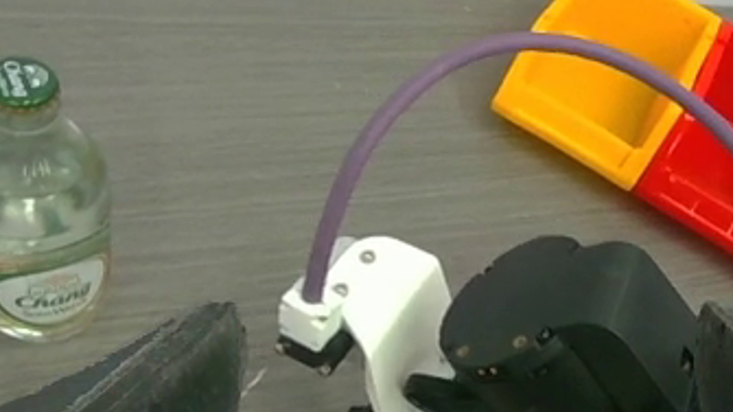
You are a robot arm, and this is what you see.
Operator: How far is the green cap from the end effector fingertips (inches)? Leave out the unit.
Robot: 10.6
